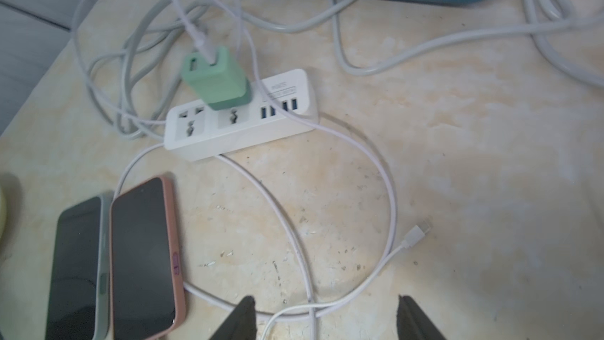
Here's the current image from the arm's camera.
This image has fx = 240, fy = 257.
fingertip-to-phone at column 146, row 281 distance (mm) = 235
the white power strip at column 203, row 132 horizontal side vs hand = left
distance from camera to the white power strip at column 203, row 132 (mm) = 236
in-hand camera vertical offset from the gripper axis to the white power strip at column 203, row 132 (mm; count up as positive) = 4
